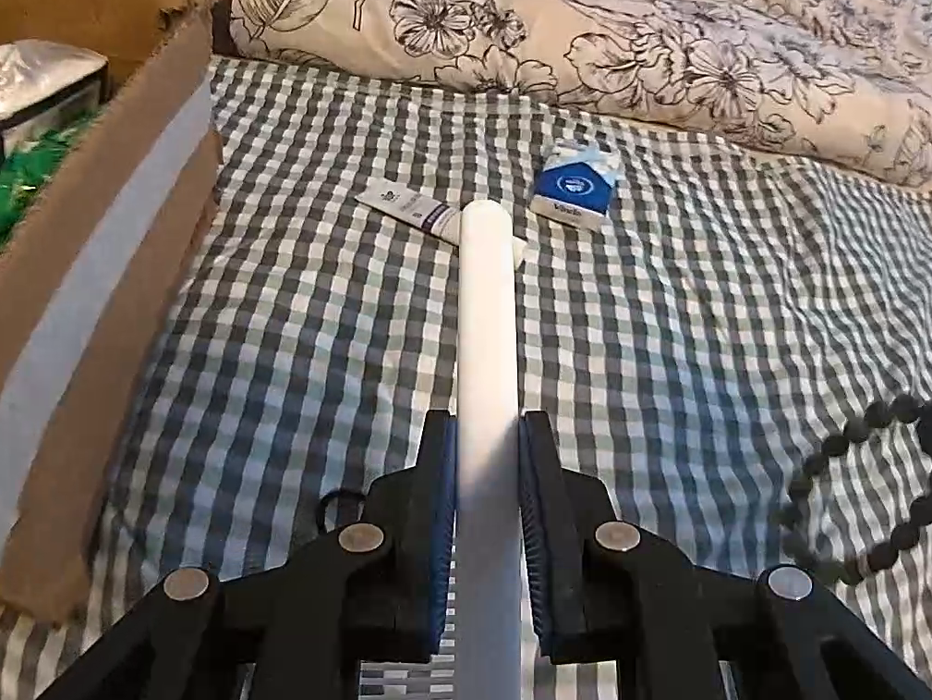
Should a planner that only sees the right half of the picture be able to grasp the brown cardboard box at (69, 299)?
no
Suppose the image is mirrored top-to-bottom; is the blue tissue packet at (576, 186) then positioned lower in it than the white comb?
yes
